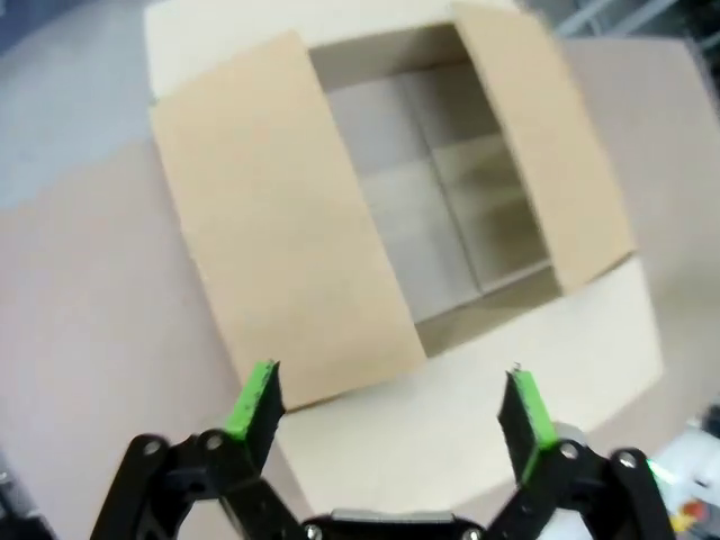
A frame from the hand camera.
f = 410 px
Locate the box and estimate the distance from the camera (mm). (281,225), 256 millimetres
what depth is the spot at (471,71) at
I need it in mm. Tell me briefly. Roughly 400 millimetres.
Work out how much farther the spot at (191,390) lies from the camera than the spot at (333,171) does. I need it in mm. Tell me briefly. by 118 millimetres
